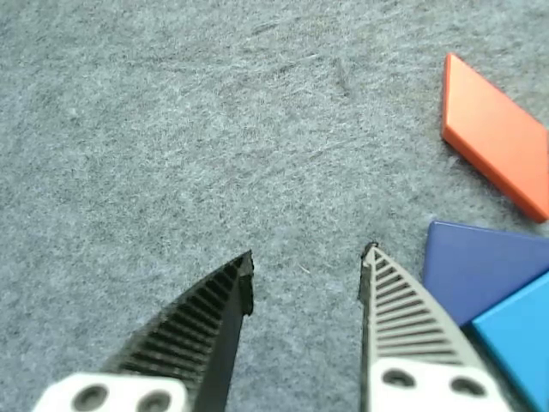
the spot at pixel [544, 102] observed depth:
15.4 cm.
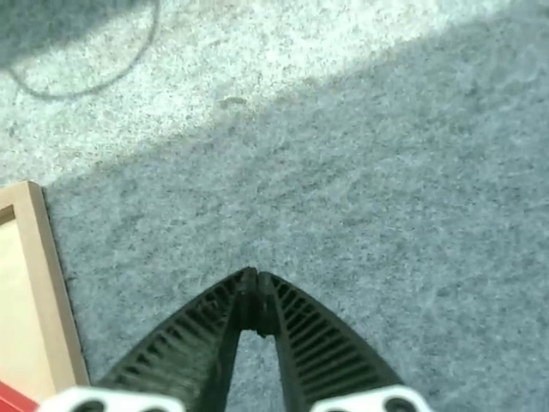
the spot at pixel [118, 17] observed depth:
20.8 cm.
